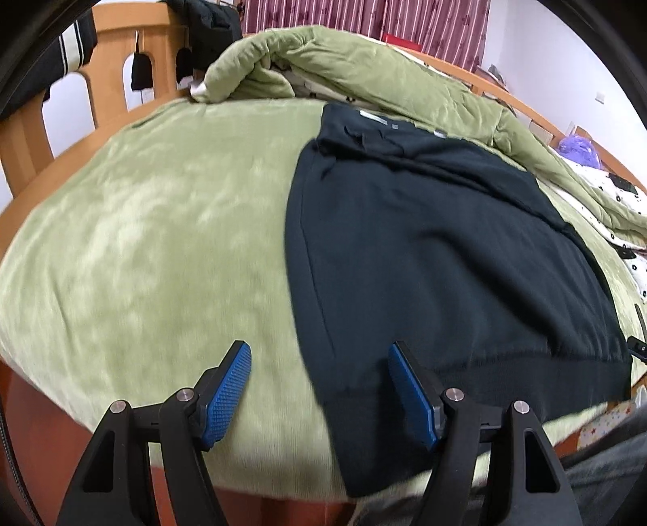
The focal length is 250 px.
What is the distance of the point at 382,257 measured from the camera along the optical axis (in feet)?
0.56

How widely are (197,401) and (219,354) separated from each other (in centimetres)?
5.1

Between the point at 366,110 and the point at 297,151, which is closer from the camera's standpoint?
the point at 297,151

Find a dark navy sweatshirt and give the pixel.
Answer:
[437,251]

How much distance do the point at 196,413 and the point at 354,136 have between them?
1.159 feet

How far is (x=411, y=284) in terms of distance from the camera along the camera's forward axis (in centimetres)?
15.7

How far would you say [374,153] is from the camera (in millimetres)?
272

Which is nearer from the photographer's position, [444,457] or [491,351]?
[444,457]

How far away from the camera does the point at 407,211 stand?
0.700ft

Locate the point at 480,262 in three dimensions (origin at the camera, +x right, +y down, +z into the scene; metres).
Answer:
(0.127, -0.015, 0.168)

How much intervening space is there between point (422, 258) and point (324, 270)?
0.244ft

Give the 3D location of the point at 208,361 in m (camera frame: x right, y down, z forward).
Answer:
(-0.058, 0.042, 0.116)

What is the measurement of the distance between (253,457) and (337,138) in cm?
33.8

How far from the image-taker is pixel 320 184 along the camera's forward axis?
226mm

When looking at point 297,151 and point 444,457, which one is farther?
point 297,151

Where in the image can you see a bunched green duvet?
[344, 60]

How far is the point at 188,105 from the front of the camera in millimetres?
504

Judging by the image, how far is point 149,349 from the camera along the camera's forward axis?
11.4 centimetres

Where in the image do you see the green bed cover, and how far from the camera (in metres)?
(153, 226), 0.177 metres

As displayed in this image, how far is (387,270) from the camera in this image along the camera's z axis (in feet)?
0.54
